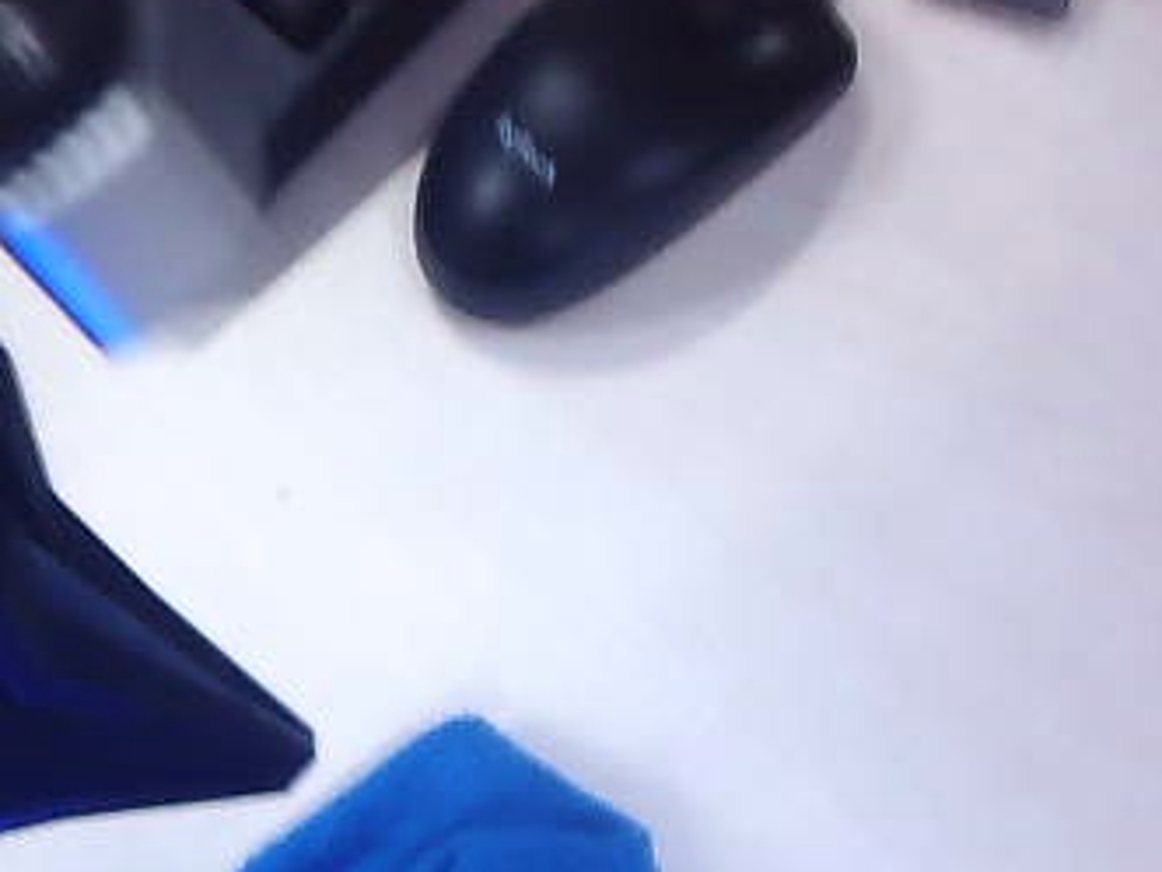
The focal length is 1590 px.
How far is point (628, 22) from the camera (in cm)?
36.1
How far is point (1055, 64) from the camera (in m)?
0.37
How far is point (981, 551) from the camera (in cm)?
35.4
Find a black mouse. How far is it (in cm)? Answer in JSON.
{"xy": [656, 82], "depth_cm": 35.7}
